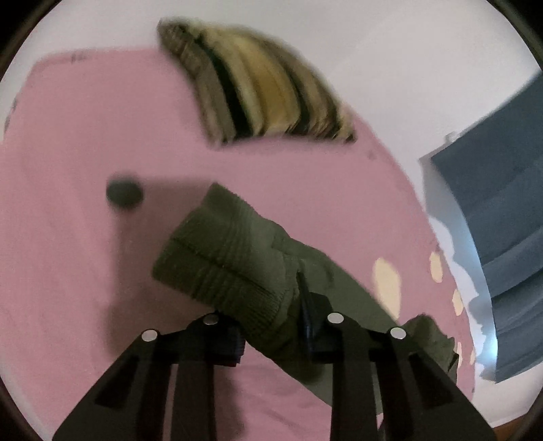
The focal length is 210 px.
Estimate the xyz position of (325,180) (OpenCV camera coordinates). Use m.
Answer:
(0.078, -0.070, 0.295)

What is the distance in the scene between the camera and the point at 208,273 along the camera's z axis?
0.08 metres

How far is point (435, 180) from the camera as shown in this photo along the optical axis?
646 mm

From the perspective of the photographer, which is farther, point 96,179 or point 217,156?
point 217,156

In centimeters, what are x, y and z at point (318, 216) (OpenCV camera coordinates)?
(5.5, -1.4, 24.4)

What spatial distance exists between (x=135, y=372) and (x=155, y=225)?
4.31 inches

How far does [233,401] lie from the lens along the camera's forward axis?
0.10 m

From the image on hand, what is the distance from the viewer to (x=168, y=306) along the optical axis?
4.52 inches

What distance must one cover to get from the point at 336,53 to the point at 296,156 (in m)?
0.80

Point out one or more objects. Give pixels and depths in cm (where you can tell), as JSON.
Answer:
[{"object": "ribbed cuff", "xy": [221, 257]}, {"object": "pink bed", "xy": [85, 254]}, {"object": "striped pillow", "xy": [265, 91], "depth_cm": 23.2}]

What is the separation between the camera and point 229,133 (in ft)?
0.71

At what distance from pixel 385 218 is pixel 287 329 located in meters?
0.35

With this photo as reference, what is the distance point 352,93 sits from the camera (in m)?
0.74

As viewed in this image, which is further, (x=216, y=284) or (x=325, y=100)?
(x=325, y=100)

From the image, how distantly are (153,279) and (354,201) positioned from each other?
11.83 inches

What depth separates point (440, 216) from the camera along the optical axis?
2.206ft

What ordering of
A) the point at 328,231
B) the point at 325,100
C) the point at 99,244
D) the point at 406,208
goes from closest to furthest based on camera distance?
the point at 99,244 < the point at 328,231 < the point at 325,100 < the point at 406,208

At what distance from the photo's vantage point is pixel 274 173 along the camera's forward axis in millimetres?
236
